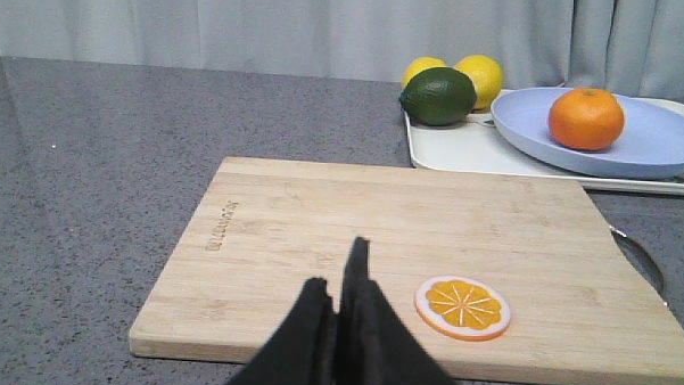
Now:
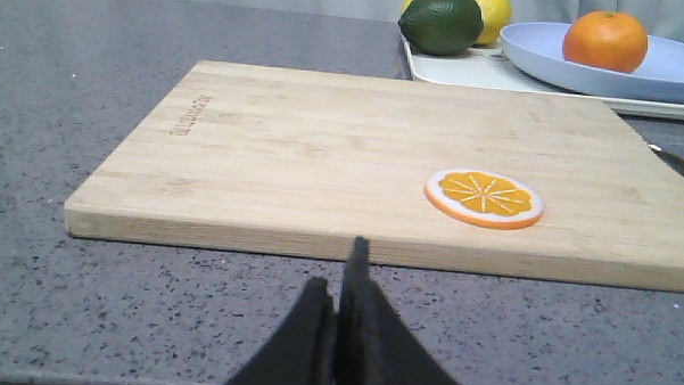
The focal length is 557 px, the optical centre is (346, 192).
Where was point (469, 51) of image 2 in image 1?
[465, 118]
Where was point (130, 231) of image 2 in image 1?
[180, 352]
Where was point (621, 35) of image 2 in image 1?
[599, 114]
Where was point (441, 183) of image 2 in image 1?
[427, 295]
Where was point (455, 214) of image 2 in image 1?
[438, 328]
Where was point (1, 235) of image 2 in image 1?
[81, 357]
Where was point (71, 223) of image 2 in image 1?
[134, 347]
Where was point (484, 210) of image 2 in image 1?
[461, 323]
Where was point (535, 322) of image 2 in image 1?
out of view
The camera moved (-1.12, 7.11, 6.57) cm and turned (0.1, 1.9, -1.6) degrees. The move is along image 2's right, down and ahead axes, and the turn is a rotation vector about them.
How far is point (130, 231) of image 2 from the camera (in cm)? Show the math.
Match in image 1: (180, 352)
Lens distortion: small
Corrected for the turn = (180, 352) rotated by (-0.1, -1.9, 1.6) degrees = (155, 350)
Shift in y = 350 − 231 = 119 px
Pixels from centre = 350 − 192 = 158 px
Depth = (focal length × move down − pixels from centre × move ahead) / shift = (557 × 7.11 − 158 × 6.57) / 119 = (3960.27 − 1038.06) / 119 = 2922.21 / 119 = 24.6 cm
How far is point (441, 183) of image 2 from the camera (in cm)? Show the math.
Match in image 1: (427, 295)
Lens distortion: small
Corrected for the turn = (427, 295) rotated by (-0.1, -1.9, 1.6) degrees = (405, 298)
Shift in y = 298 − 183 = 115 px
Pixels from centre = 298 − 192 = 106 px
Depth = (focal length × move down − pixels from centre × move ahead) / shift = (557 × 7.11 − 106 × 6.57) / 115 = (3960.27 − 696.42) / 115 = 3263.85 / 115 = 28.4 cm
